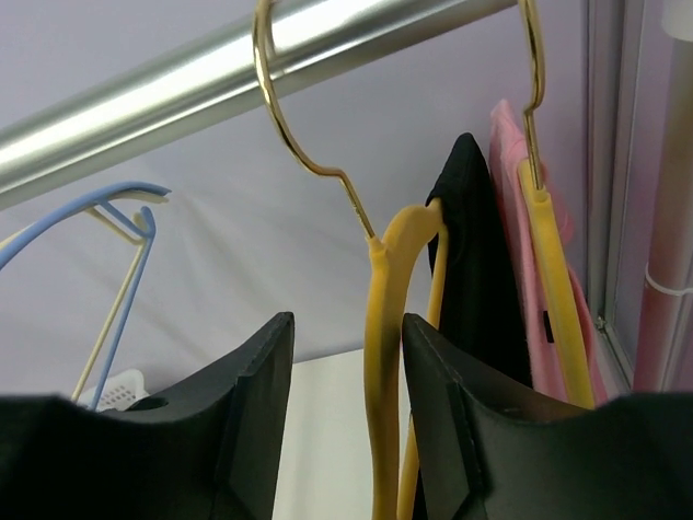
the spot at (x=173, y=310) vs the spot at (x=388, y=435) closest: the spot at (x=388, y=435)
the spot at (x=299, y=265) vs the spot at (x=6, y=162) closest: the spot at (x=6, y=162)
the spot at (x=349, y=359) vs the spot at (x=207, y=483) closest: the spot at (x=207, y=483)
